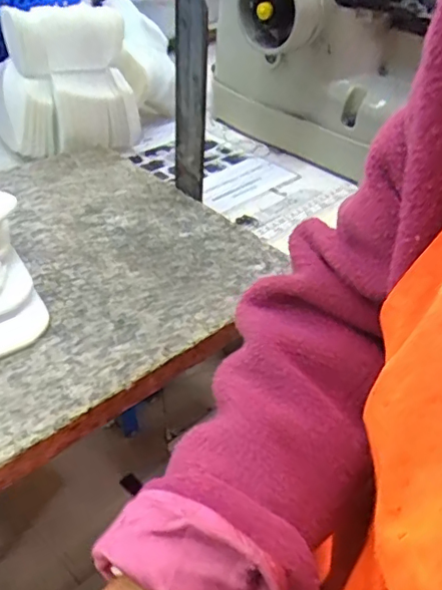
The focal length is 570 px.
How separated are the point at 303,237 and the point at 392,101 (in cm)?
37.0

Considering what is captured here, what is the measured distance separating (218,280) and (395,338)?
211 mm

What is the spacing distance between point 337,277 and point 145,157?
1.404ft

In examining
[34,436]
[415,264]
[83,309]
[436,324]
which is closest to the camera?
[436,324]

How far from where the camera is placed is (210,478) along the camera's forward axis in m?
0.25

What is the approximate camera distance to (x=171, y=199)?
0.54 metres

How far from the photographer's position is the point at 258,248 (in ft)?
1.59

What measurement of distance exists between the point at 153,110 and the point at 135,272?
0.37 metres

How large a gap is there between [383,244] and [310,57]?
1.489 ft

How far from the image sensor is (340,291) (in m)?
0.29

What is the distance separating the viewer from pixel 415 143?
0.701 feet

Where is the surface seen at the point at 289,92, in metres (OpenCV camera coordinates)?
(0.080, -0.236, 0.666)

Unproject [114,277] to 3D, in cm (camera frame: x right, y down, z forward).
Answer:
(-8.2, -1.4, 44.3)

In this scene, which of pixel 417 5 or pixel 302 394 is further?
pixel 417 5

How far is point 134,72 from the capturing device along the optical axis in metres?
0.65

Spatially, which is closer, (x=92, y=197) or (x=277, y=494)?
(x=277, y=494)

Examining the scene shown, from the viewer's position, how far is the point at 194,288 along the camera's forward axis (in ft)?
1.44

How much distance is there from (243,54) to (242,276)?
12.54 inches

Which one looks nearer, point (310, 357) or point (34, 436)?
point (310, 357)

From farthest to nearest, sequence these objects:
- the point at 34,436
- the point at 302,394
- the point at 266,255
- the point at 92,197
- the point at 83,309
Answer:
the point at 92,197
the point at 266,255
the point at 83,309
the point at 34,436
the point at 302,394

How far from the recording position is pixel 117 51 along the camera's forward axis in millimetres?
618

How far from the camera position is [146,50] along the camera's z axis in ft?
2.27

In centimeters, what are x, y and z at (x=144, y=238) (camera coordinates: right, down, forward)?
(-6.5, -4.8, 48.9)
